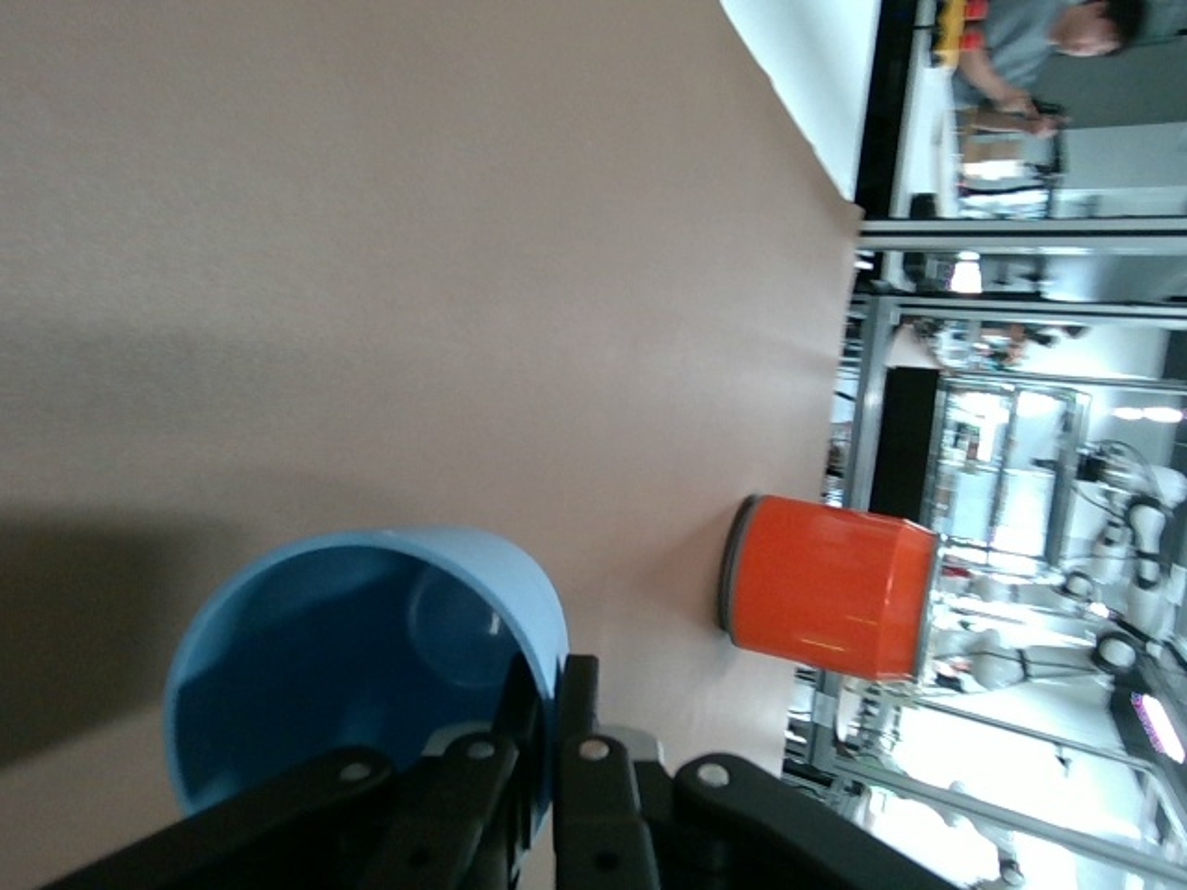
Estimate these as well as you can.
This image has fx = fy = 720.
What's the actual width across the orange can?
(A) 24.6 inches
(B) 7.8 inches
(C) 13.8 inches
(B)

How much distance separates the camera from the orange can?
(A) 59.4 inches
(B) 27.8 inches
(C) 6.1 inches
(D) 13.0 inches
(B)

